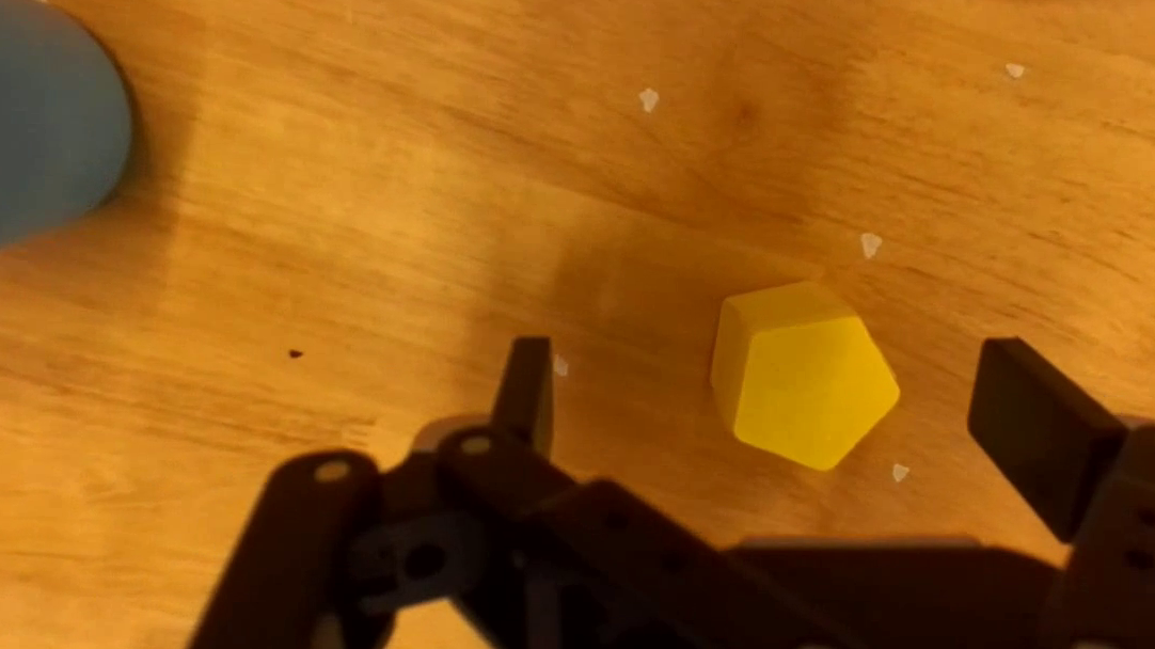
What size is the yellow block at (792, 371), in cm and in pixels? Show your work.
Actual size ≈ 5.1 cm
Opposite edges: (722, 303), (861, 439)
Size in pixels = sqrt((861 - 722)^2 + (439 - 303)^2) = 194 px
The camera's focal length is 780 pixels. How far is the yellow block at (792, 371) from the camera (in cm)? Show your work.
Depth = focal length * actual size / size in pixels = 780 * 5.1 / 194 = 20.5 cm
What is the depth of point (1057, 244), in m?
0.224
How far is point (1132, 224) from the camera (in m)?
0.223
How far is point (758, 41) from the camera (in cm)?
21.1
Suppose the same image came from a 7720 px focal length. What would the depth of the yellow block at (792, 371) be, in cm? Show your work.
Depth = focal length * actual size / size in pixels = 7720 * 5.1 / 194 = 202.9 cm
